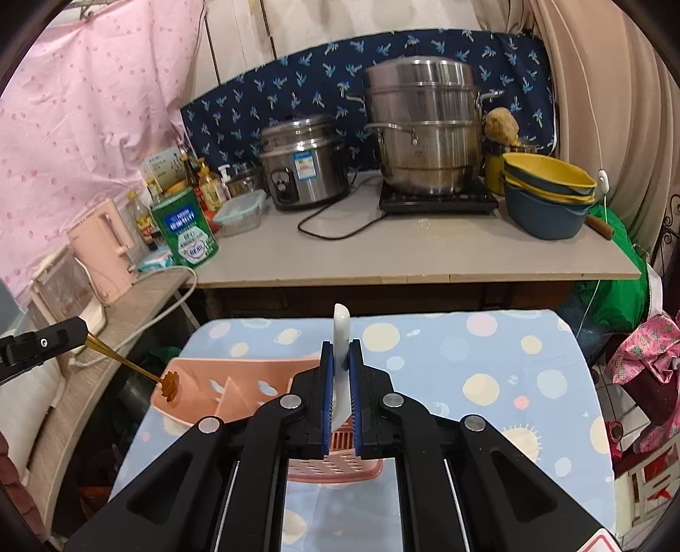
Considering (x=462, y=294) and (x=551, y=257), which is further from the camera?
(x=462, y=294)

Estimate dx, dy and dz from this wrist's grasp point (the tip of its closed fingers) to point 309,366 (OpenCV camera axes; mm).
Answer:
(-25, 24, 59)

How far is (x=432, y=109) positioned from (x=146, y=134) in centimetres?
100.9

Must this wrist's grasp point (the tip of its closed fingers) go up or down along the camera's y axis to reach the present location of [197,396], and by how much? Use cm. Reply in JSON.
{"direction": "down", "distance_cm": 7.8}

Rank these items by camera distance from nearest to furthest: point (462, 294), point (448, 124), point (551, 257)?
point (551, 257), point (448, 124), point (462, 294)

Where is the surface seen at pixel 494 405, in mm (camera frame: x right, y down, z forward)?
(178, 141, 246)

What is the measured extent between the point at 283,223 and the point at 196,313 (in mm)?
351

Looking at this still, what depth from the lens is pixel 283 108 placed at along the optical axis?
2.567 feet

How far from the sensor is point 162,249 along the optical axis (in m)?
0.67

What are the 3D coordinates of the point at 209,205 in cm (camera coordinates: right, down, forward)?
(-47.9, -28.8, 83.6)

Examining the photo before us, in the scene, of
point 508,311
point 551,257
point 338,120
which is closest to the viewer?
point 508,311

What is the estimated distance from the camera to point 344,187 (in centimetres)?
74.4

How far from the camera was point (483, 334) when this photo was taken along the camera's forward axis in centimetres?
33.2

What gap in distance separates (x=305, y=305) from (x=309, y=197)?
0.29m

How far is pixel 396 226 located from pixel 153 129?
3.313 ft

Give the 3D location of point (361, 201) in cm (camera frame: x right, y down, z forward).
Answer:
(5.5, -23.9, 71.8)

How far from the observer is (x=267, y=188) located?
0.88m

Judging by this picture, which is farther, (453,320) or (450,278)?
(450,278)

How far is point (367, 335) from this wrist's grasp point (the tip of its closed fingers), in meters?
0.26

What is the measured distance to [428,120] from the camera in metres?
0.43

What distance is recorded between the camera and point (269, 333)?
427 millimetres

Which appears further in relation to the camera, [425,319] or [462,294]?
[462,294]

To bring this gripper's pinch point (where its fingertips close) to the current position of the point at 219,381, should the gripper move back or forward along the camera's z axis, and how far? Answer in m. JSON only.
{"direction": "forward", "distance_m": 0.091}

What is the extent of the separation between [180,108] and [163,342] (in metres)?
0.98

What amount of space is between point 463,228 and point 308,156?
424mm

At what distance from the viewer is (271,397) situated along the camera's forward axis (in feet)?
0.74

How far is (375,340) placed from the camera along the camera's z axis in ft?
1.21
